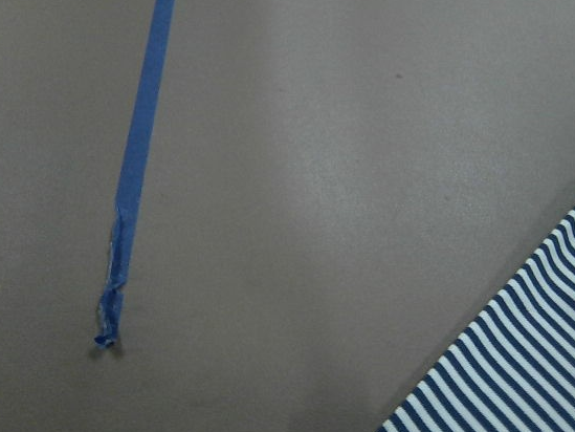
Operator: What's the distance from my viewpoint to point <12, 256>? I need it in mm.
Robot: 192mm
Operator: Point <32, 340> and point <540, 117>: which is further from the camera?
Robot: Point <540, 117>
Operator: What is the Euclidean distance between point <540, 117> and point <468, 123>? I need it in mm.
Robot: 39mm
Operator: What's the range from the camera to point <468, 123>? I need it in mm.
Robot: 236mm
